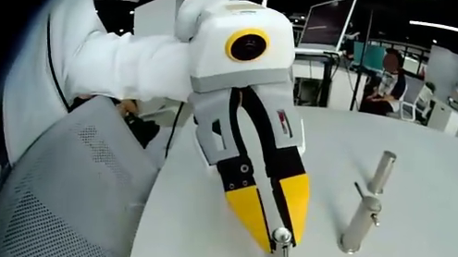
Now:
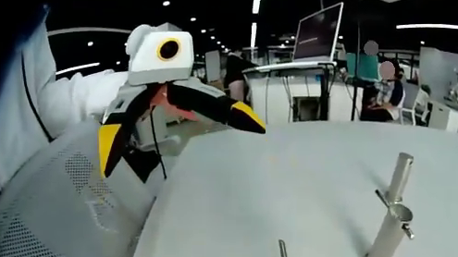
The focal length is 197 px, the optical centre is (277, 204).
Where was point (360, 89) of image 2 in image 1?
[363, 77]
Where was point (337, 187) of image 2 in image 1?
[324, 173]
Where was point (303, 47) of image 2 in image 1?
[311, 33]
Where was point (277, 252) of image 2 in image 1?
hidden
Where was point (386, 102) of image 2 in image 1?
[387, 94]
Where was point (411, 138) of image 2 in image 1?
[404, 135]
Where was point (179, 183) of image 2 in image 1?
[181, 157]
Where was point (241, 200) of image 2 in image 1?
hidden
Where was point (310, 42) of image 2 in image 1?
[318, 29]
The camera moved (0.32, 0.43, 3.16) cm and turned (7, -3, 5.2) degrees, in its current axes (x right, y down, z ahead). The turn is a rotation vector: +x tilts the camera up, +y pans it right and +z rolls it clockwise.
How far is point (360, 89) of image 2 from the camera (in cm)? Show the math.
Match in image 1: (363, 77)
Lens distortion: too large to triangulate
Estimated depth ≈ 162.3 cm
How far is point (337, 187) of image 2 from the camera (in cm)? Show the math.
Match in image 1: (324, 173)
Lens distortion: small
Corrected for the turn = (324, 173) rotated by (-7, 3, -5.2) degrees = (332, 192)
Parallax in x = 332 - 337 = -5 px, too small to triangulate
Estimated depth ≈ 25.5 cm
